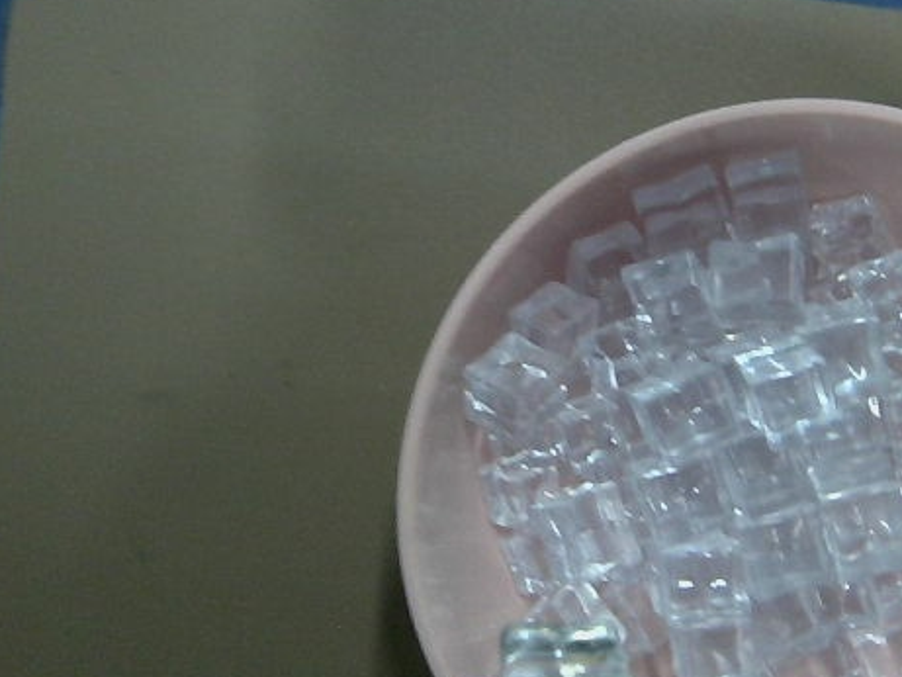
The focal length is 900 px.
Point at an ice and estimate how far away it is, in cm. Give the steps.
Position in the image: (556, 312)
Endpoints: (525, 301), (586, 332)
Span in the image = √((586 - 525)² + (332 - 301)²) = 68 px
Real span ≈ 2.1 cm
Depth = focal length · real span / span in the image = 900 · 2.1 / 68 = 27.8 cm
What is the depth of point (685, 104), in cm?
31.9
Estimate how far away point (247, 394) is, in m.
0.320
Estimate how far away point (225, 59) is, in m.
0.319
